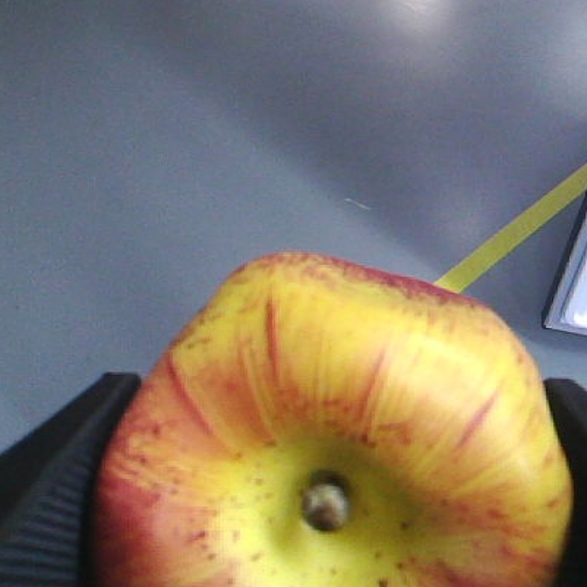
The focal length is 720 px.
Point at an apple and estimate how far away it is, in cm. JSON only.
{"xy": [335, 453], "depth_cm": 9.8}
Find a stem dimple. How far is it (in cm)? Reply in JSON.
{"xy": [325, 504], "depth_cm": 10.0}
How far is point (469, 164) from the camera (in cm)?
178.3
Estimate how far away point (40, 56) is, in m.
2.068
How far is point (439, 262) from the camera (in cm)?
155.4
